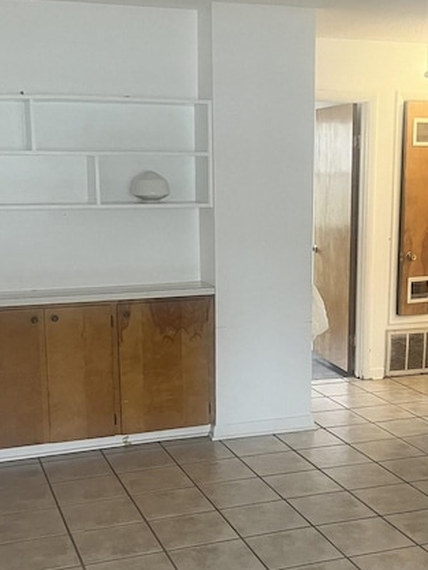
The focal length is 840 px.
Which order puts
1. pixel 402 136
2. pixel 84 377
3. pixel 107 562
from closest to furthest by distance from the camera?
pixel 107 562 < pixel 84 377 < pixel 402 136

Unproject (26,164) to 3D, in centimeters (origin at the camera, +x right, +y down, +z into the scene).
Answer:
(-102, -65, 471)

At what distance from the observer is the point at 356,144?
20.0 feet

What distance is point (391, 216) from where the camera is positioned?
6.10m

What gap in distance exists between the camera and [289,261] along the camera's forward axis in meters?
4.84

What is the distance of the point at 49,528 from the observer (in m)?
3.64

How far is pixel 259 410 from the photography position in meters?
4.89

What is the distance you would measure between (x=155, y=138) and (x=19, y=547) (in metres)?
2.45

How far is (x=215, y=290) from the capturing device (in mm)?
4714

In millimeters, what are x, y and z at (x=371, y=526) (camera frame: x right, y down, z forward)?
(681, 1049, 3549)

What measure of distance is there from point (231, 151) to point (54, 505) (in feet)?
6.89

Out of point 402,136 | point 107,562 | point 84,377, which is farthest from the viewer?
point 402,136

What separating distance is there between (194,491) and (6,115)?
7.38 feet

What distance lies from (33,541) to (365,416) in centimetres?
247

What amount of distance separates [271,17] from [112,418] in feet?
7.74

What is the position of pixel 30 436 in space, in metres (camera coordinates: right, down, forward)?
(-0.97, 0.81, 4.49)

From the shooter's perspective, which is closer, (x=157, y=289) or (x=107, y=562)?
(x=107, y=562)

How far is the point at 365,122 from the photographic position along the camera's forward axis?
19.6ft

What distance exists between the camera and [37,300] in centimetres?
445

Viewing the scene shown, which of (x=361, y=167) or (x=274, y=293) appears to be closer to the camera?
(x=274, y=293)

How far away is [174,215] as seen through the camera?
500 centimetres

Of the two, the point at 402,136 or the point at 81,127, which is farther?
the point at 402,136

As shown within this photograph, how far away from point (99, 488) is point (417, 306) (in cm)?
311
